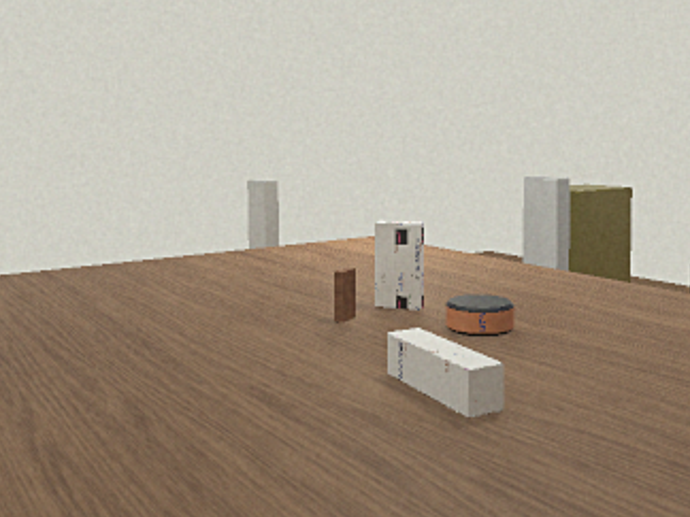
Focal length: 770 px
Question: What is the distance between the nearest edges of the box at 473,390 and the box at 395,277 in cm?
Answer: 26 centimeters

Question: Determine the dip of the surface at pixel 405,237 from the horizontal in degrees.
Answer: 90°

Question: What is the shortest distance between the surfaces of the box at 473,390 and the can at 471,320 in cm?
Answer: 14 centimeters

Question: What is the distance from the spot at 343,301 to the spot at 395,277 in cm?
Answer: 11 centimeters

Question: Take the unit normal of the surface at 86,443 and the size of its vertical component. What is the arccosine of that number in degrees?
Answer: 0°

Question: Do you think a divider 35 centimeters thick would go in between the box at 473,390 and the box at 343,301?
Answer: nope

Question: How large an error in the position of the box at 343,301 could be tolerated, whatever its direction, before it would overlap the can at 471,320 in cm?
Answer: 13 centimeters

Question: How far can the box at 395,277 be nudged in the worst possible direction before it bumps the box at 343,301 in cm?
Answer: 7 centimeters

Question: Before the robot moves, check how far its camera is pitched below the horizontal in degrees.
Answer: 10°

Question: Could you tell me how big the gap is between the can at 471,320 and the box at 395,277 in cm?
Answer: 8 centimeters

